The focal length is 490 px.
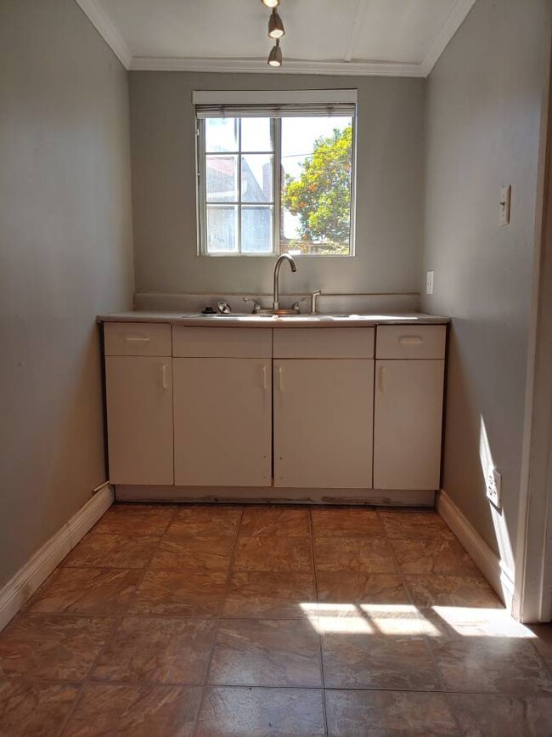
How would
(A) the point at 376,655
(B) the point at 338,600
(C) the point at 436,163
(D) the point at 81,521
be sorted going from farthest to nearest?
(C) the point at 436,163 > (D) the point at 81,521 > (B) the point at 338,600 > (A) the point at 376,655

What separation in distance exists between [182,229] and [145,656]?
82.8 inches

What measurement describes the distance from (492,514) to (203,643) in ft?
3.41

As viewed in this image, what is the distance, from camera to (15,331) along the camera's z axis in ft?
4.99

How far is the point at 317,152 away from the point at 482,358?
5.20 ft

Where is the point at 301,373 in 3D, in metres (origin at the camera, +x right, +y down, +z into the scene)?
(0.12, 0.02, 2.23)

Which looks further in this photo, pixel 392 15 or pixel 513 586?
pixel 392 15

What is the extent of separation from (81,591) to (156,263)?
173 cm

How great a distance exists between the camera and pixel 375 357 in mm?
2203

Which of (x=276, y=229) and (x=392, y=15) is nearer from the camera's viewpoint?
(x=392, y=15)

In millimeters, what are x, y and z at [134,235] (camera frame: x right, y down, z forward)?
(-789, -744, 2711)

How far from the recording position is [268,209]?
2.77 meters

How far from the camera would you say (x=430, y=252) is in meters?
2.46

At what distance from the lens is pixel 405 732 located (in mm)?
1089

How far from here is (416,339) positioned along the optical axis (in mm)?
2186

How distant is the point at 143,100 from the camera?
8.64 ft

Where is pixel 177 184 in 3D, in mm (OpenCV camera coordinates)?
(-544, -1021, 2691)

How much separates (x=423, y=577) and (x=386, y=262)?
166 cm

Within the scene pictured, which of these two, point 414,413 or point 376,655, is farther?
point 414,413

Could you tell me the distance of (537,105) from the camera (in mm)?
1364

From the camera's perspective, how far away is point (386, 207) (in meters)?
2.67

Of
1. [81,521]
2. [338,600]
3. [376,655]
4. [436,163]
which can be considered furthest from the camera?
[436,163]

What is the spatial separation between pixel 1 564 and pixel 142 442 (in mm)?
885
